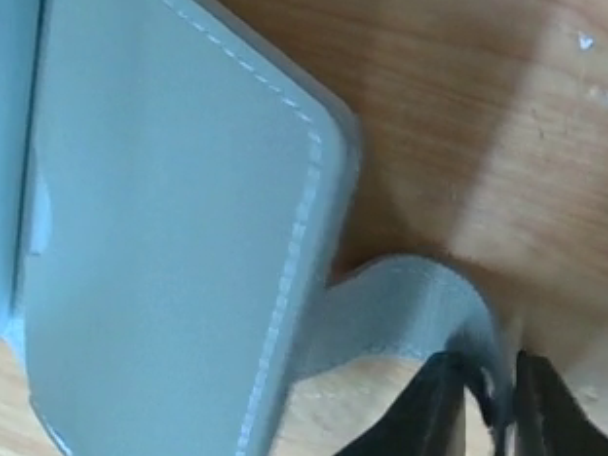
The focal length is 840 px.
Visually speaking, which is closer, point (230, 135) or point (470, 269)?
point (230, 135)

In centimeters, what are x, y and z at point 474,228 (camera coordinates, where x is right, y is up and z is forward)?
(2.9, 0.0, 13.7)

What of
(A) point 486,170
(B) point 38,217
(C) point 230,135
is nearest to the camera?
(C) point 230,135

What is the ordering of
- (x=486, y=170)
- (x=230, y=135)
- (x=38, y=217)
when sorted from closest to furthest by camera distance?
(x=230, y=135) → (x=486, y=170) → (x=38, y=217)

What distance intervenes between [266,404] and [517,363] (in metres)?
0.049

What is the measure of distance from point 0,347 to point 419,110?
11.7 cm

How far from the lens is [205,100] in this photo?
10.8cm

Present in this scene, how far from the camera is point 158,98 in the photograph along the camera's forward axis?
0.116 metres

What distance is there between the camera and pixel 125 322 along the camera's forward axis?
136 mm

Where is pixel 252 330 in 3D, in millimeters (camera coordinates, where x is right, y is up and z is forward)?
(-6, -13, 110)

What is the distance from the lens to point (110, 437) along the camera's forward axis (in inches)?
5.89

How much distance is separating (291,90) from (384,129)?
0.147 ft

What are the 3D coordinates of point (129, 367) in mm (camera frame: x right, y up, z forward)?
(-26, -22, 138)

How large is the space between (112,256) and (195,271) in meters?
0.022

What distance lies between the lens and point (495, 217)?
13.5 centimetres

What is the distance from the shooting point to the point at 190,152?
11.2 cm

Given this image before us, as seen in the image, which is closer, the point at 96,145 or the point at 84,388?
the point at 96,145

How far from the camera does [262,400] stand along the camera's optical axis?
11.3cm

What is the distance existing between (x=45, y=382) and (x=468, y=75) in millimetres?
97

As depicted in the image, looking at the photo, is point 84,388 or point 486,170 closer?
point 486,170

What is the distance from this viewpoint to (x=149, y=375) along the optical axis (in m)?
0.134

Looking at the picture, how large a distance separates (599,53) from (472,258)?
0.134 feet

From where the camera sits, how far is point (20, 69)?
0.143 meters
